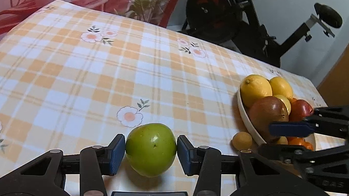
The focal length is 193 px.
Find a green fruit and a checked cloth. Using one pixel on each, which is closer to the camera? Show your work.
Green fruit: pixel (151, 149), depth ≈ 13.9 cm
Checked cloth: pixel (64, 73), depth ≈ 24.0 cm
Compare the depths: 13.9 < 24.0
Closer to the camera: green fruit
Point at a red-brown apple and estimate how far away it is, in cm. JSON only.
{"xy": [269, 115], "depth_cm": 21.1}
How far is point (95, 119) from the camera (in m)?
0.21
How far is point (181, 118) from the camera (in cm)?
24.4
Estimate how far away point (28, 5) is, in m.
0.37
